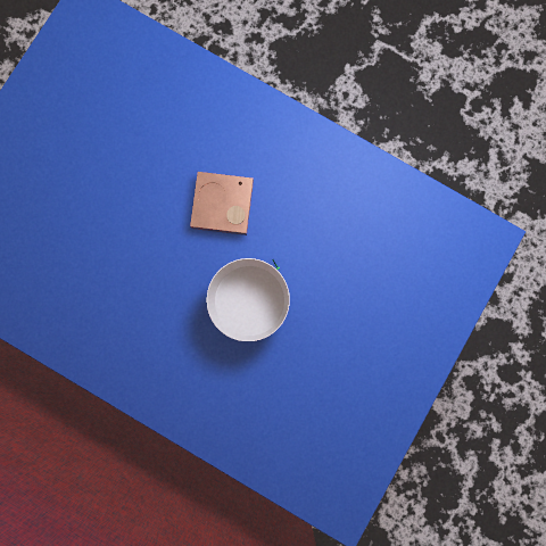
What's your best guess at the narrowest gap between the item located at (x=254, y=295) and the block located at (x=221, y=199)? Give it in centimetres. 5.2 cm
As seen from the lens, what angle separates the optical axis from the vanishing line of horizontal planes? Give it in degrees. 85°
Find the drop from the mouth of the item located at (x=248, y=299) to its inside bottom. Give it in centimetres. 6.5 cm
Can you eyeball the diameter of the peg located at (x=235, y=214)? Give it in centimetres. 3.3 cm
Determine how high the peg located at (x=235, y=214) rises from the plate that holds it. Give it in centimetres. 0.6 cm
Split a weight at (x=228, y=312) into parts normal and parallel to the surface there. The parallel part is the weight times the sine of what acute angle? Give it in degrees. 0°
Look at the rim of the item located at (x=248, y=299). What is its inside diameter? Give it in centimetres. 13.5 cm
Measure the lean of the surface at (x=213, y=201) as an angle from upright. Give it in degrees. 89°
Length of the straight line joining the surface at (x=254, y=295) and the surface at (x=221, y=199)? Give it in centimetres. 18.1 cm
